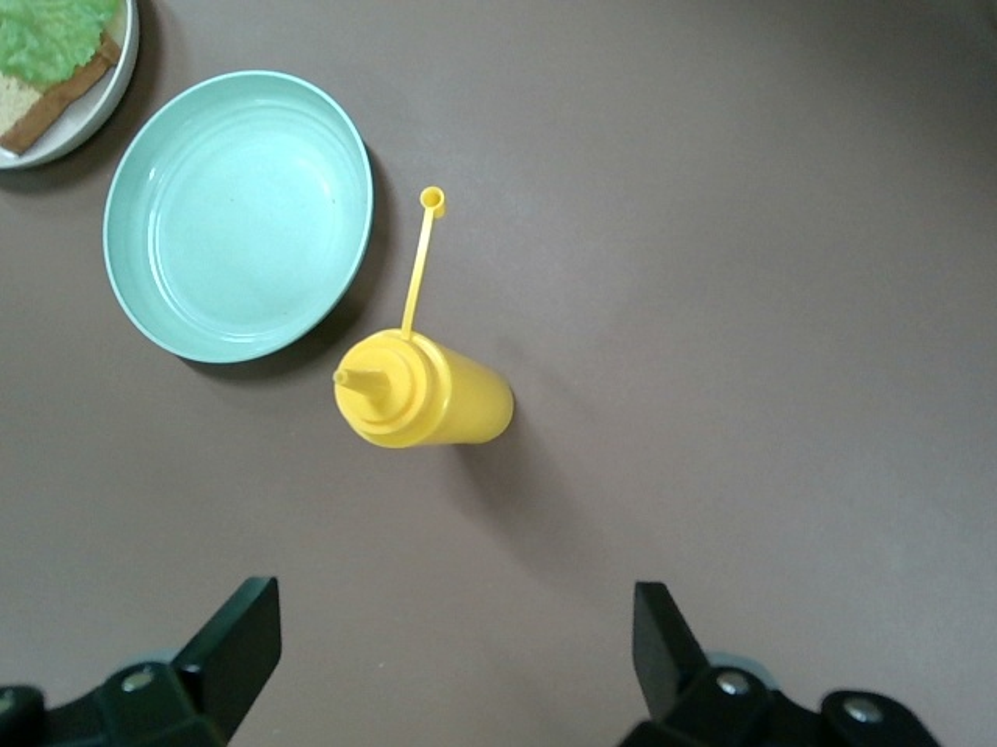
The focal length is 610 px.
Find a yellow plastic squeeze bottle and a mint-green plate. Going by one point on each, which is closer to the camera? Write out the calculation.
Yellow plastic squeeze bottle: pixel (407, 389), depth ≈ 22.2 cm
Mint-green plate: pixel (240, 201), depth ≈ 41.7 cm
Comparison: 22.2 < 41.7
Answer: yellow plastic squeeze bottle
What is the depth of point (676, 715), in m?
0.095
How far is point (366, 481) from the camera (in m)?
0.382
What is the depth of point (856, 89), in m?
0.349
